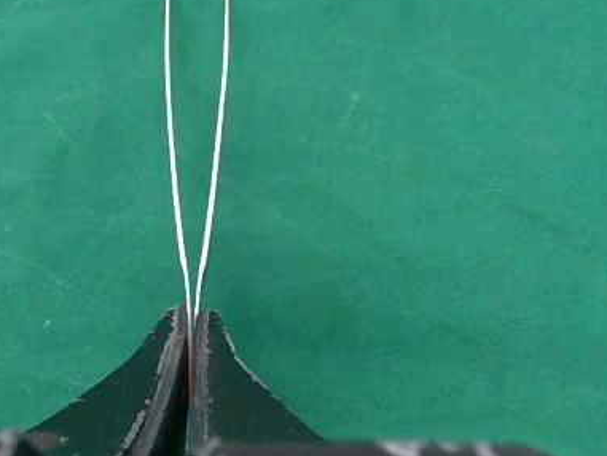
As the crow flies, the tweezers at (174, 150) to the green cloth at (478, 179) is 4 inches.
The surface at (166, 219) lies at a distance from the surface at (357, 16) of about 4 inches.
The depth of the tweezers at (174, 150) is 8 inches.
Seen from the camera, the green cloth at (478, 179) lies at a depth of 8 inches.
The range from the camera to the surface at (373, 340) is 8 inches.
The distance between the lens and the surface at (357, 16) is 8 inches.
Of the surface at (166, 219) and the surface at (153, 388), the one farther from the camera is the surface at (166, 219).
